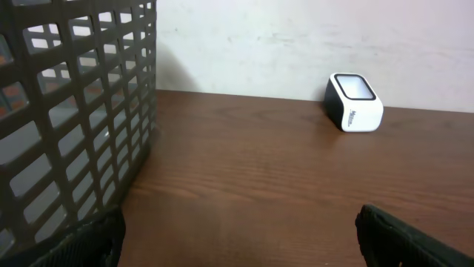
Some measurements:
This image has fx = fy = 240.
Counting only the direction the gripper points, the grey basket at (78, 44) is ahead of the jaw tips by 10 cm.
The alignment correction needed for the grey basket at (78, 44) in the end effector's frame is 11 cm to the left and 6 cm up.
